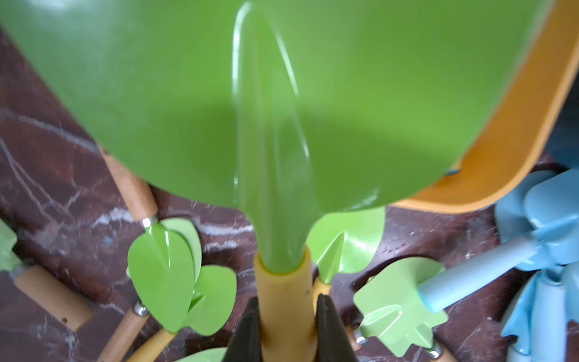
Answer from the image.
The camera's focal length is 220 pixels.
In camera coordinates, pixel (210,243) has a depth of 23.7 cm.
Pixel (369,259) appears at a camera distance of 22.5 cm.
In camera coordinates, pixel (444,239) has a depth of 22.5 cm.
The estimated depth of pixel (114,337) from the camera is 23.9 cm.
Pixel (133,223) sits 23.5 cm from the camera.
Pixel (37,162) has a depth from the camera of 22.3 cm.
